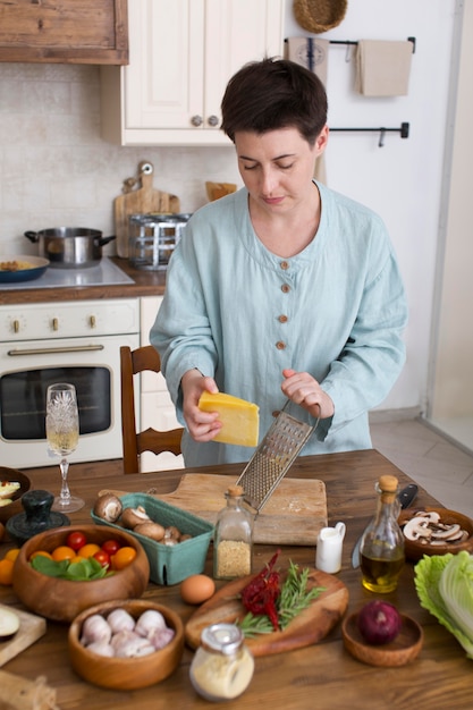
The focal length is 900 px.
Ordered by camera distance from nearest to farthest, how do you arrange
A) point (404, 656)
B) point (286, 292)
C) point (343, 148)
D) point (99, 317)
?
1. point (404, 656)
2. point (286, 292)
3. point (99, 317)
4. point (343, 148)

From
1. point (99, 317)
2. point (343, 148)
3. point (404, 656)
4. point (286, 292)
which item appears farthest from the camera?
point (343, 148)

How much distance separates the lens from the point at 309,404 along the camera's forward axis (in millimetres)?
1784

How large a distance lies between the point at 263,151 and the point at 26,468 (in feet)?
7.43

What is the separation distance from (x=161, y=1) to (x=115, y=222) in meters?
1.02

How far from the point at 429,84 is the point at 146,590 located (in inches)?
146

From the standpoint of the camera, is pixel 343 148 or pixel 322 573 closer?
pixel 322 573

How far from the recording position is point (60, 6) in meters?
3.41

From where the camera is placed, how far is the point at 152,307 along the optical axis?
361 centimetres

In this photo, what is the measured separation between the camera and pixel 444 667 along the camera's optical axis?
1.33m

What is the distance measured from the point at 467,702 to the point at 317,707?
0.22 m

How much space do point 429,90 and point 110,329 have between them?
2.17 m

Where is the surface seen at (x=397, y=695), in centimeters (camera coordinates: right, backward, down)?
(23, -126, 48)

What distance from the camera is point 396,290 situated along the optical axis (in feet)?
6.83

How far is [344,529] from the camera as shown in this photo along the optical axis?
1.62m

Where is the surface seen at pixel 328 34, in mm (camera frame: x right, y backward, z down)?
(439, -4285, -1531)

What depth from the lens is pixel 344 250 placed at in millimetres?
2068

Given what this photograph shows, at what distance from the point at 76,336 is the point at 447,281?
2.18m

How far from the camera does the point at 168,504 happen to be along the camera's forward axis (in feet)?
5.45

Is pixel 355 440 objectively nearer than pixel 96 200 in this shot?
Yes

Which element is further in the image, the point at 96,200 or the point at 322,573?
the point at 96,200

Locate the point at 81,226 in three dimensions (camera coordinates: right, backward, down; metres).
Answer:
(-0.71, -4.11, -0.59)

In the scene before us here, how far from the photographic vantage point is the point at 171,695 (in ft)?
4.09
